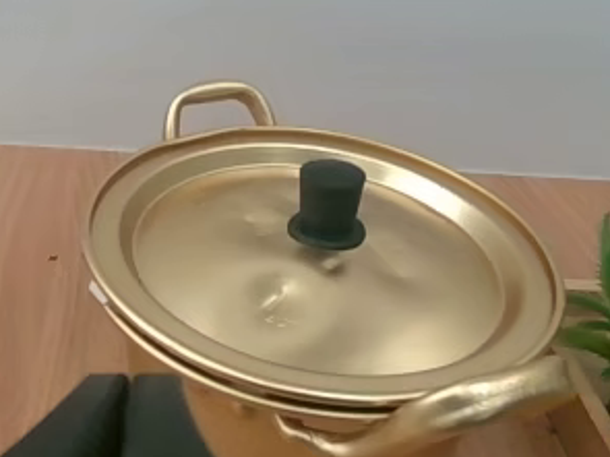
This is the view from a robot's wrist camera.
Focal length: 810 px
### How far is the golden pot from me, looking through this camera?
About 0.247 meters from the camera.

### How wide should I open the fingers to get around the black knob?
Just about 0.021 meters.

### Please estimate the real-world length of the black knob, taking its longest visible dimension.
It's about 0.033 meters long.

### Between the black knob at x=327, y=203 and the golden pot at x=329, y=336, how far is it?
That's roughly 0.050 meters.

